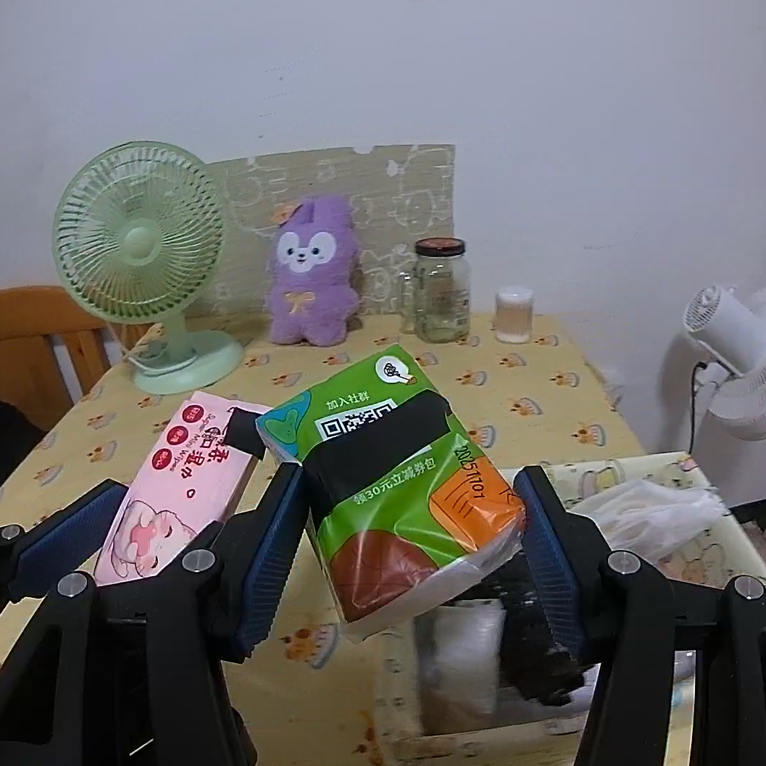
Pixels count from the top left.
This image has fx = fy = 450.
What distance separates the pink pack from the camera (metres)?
About 0.128 m.

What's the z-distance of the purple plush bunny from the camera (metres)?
About 0.618 m.

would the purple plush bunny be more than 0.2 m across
No.

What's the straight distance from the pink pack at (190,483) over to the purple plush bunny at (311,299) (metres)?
About 0.511 m.

